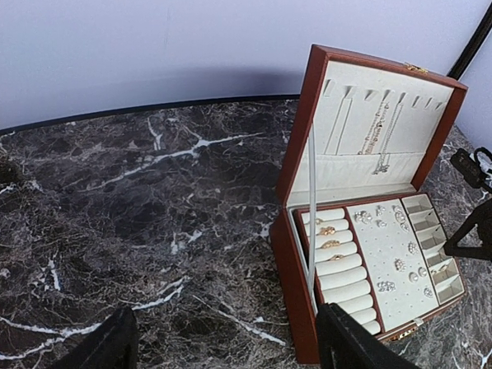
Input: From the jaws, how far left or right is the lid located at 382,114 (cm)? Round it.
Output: Right 17 cm
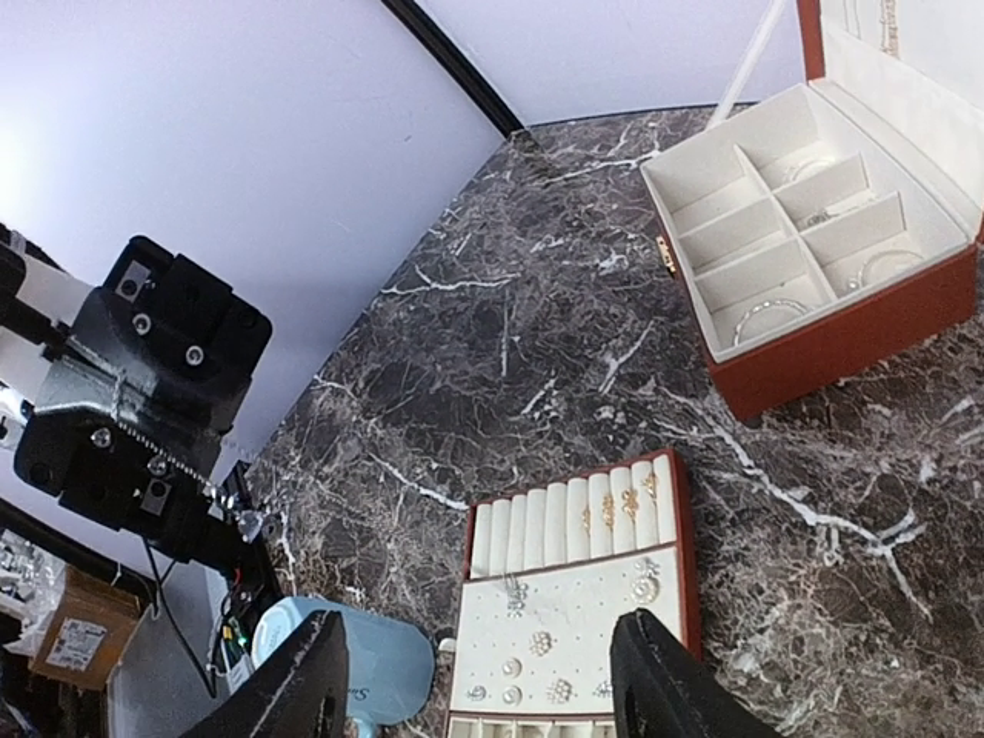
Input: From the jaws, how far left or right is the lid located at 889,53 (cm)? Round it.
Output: Right 26 cm
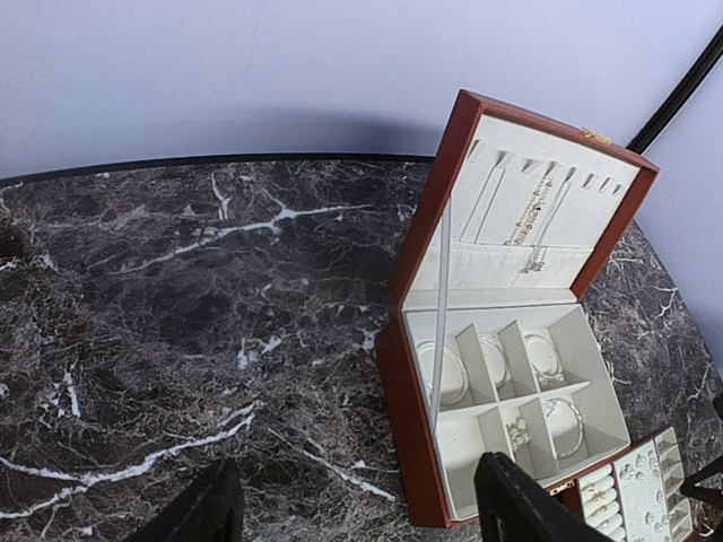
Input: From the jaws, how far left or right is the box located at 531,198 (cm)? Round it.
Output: Right 14 cm
